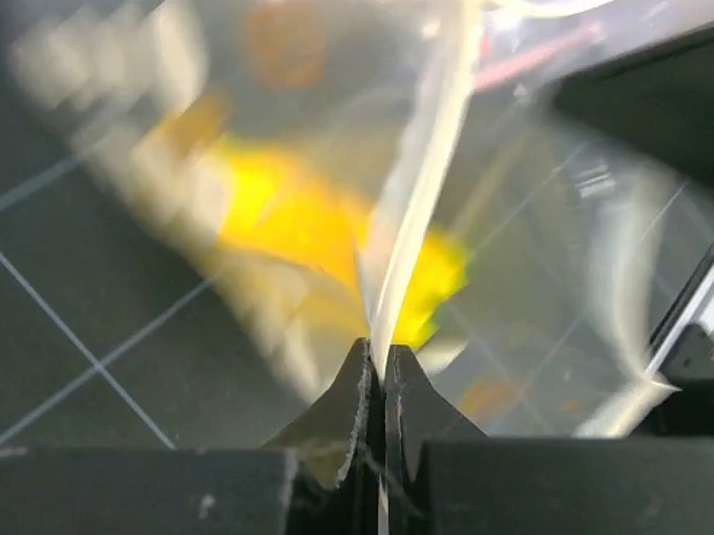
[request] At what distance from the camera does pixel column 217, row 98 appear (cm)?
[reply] 40.9 cm
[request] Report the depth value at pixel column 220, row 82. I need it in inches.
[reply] 16.3 in
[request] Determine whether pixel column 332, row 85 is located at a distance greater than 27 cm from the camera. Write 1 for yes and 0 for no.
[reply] 1
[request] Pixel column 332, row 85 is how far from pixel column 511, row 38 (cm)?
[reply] 19.9 cm
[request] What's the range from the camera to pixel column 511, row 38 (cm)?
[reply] 53.2 cm
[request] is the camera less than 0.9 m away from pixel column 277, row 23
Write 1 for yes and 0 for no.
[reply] 1
